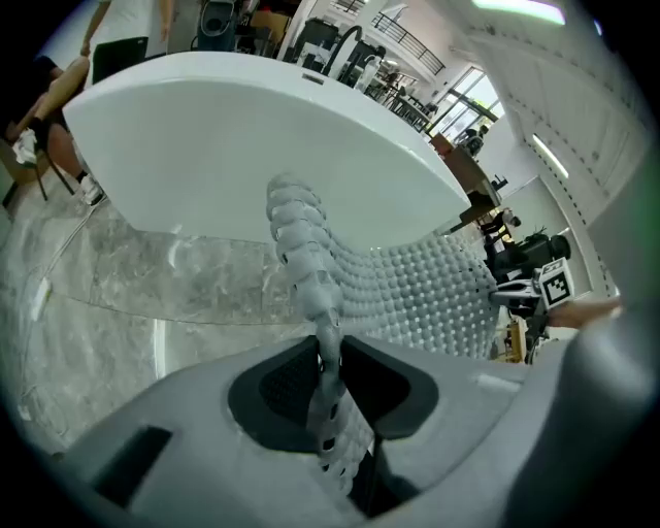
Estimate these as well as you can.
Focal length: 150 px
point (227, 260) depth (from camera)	22.7 inches
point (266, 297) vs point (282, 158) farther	point (266, 297)
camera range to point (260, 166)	13.2 inches
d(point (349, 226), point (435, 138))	163.9 inches
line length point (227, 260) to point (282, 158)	18.5 inches
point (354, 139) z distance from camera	11.7 inches
